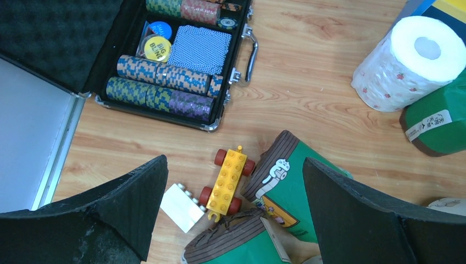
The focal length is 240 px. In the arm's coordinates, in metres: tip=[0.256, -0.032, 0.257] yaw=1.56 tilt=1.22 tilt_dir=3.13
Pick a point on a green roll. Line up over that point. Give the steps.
Green roll: at (432, 118)
Where the gripper would land: (233, 193)
Error right in the picture ~ 0.289 m
Error up in the picture ~ 0.105 m
Picture right, in the arm's axes = (cos(yaw), sin(yaw)) = (cos(1.56), sin(1.56)) = (0.011, 1.000)
Picture up, in the arm's axes = (-sin(yaw), cos(yaw)) = (-1.000, 0.011)
Move = error right * picture right + error up * picture up = 0.289 * (0.011, 1.000) + 0.105 * (-1.000, 0.011) = (-0.102, 0.290) m
Target = tip + move = (0.256, -0.032) + (-0.102, 0.290) = (0.154, 0.258) m
Length of the move = sqrt((-0.102)**2 + 0.290**2) = 0.307 m
Lined up to begin with (within 0.02 m)? 0.307 >= 0.02, so no
